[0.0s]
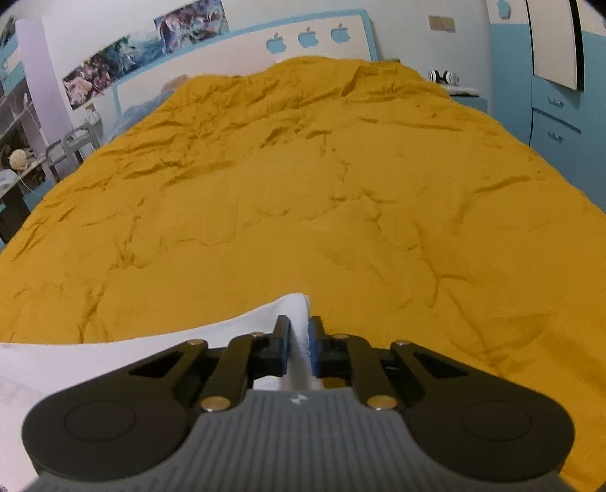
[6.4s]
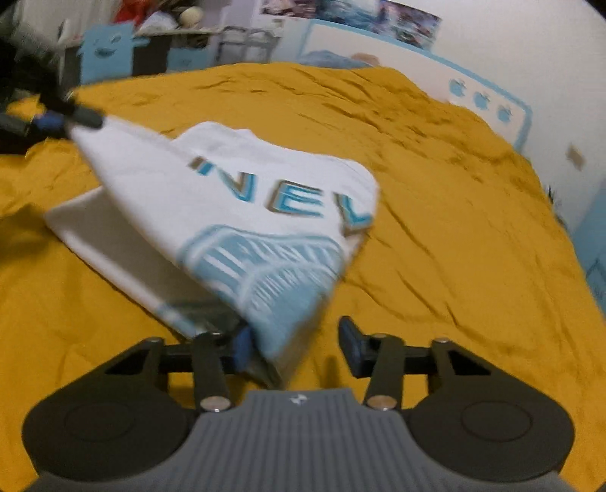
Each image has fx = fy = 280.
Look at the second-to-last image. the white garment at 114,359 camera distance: 15.5 cm.
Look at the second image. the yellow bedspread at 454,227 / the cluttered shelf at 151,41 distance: 242.9 cm.
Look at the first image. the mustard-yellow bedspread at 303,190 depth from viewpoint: 33.2 cm.
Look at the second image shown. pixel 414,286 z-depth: 27.3 cm.
